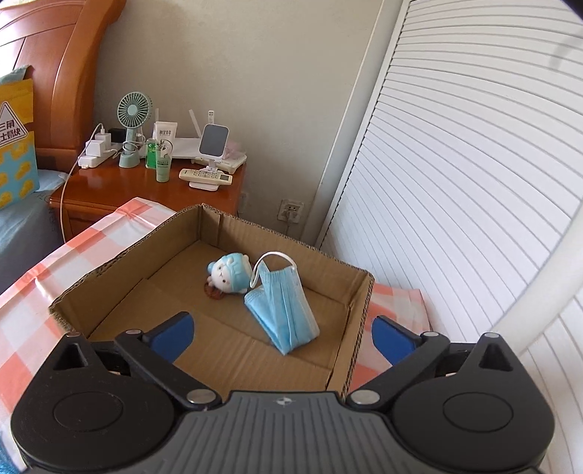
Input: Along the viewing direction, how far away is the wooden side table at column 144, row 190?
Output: 59.8 cm
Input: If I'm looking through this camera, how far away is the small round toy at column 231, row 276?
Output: 31.0 cm
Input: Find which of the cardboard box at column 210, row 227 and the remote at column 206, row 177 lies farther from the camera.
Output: The remote
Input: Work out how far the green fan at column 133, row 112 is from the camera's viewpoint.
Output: 60.7 cm
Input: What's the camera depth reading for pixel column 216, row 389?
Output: 22.4 cm
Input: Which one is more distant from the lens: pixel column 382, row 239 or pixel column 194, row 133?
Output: Pixel column 194, row 133
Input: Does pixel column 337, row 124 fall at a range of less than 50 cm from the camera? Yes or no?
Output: No
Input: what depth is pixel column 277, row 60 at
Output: 73.5 cm
